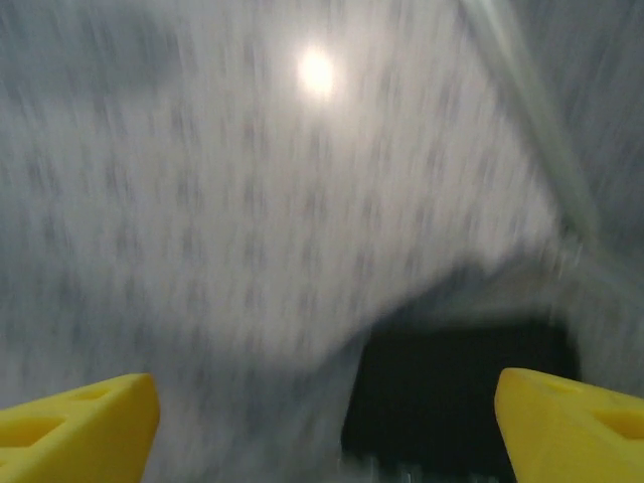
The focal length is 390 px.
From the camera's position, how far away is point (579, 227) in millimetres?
632

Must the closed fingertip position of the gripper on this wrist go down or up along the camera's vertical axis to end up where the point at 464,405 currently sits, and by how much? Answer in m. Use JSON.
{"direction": "down", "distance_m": 0.161}

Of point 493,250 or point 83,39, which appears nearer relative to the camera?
point 83,39

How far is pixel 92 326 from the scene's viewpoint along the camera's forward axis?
23.10 inches

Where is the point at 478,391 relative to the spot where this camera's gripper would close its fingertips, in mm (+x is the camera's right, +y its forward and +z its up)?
(186, 377, -145)

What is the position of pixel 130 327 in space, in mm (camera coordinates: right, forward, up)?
(-296, 600, -131)

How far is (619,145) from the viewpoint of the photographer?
0.442 metres

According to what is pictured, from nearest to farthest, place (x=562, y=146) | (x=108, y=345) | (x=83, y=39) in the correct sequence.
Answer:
(x=83, y=39)
(x=562, y=146)
(x=108, y=345)

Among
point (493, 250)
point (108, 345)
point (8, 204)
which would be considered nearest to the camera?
point (8, 204)

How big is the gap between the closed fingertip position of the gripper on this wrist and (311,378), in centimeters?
66.4

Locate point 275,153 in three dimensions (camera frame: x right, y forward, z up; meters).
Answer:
(-0.064, 0.525, 0.118)

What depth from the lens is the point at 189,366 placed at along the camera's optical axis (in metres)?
0.655

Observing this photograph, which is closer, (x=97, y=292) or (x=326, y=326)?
(x=97, y=292)

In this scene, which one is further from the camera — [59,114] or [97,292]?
[97,292]

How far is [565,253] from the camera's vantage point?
622mm

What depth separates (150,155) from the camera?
497mm

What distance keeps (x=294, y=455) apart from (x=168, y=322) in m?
0.304

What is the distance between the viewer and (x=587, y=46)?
38.7cm

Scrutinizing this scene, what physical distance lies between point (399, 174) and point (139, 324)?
45.5 centimetres

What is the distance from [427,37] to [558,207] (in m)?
0.356

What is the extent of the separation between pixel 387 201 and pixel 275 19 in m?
0.284

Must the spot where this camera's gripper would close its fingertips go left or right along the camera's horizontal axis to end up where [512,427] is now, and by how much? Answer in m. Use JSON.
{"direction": "right", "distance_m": 0.042}

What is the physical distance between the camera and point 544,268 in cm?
60.7

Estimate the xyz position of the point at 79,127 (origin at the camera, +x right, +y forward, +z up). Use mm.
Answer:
(-293, 468, 138)

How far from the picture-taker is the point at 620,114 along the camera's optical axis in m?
0.408

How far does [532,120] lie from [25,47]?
0.628 m

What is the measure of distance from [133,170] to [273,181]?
0.179 meters
